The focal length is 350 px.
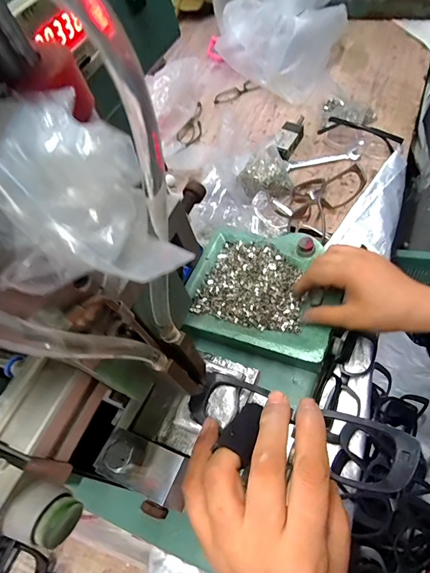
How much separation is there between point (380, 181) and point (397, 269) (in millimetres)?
316

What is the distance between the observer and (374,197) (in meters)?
0.568

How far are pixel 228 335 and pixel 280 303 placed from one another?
7.6 centimetres

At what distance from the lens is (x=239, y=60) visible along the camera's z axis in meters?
1.035

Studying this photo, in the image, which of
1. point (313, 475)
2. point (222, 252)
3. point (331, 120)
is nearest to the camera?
point (313, 475)

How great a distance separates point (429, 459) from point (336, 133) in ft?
2.191

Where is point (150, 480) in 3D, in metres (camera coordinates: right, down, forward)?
(-0.041, 0.128, 0.229)

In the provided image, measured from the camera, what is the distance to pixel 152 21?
242mm

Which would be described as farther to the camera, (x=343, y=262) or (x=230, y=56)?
(x=230, y=56)

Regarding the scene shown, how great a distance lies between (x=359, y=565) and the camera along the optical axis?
1.115 ft

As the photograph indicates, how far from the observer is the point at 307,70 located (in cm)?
103.7

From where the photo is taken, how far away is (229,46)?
3.408 ft

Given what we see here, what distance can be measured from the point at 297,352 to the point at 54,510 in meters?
0.279

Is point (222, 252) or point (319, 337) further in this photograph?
point (222, 252)

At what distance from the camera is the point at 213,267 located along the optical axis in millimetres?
481

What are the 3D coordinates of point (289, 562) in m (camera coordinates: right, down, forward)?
(0.037, 0.136, 0.160)

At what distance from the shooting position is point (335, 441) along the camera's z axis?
0.384 metres

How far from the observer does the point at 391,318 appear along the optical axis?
328 millimetres

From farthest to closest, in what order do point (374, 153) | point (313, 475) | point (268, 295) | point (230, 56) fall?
point (230, 56) → point (374, 153) → point (268, 295) → point (313, 475)

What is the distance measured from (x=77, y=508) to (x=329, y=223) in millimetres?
534

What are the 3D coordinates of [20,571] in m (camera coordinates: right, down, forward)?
(-0.215, 0.321, 0.403)

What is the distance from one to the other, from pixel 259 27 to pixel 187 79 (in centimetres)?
30.6
